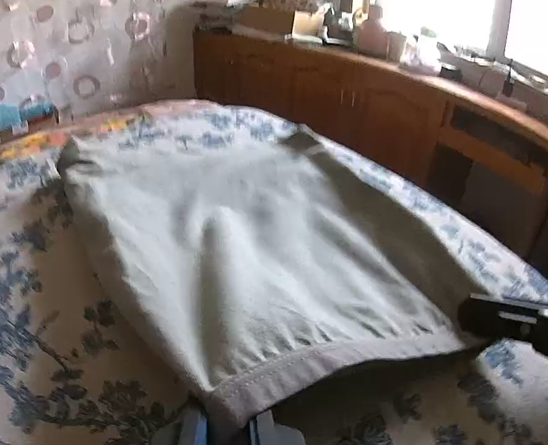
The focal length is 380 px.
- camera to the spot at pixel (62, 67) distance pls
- About 157.0 centimetres.
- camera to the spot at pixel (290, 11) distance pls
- About 153.2 centimetres.
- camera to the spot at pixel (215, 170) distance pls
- About 31.5 centimetres.
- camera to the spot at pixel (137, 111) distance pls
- About 130.8 centimetres.
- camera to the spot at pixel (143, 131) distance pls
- About 40.2 centimetres.
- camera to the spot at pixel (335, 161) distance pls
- About 33.8 centimetres.
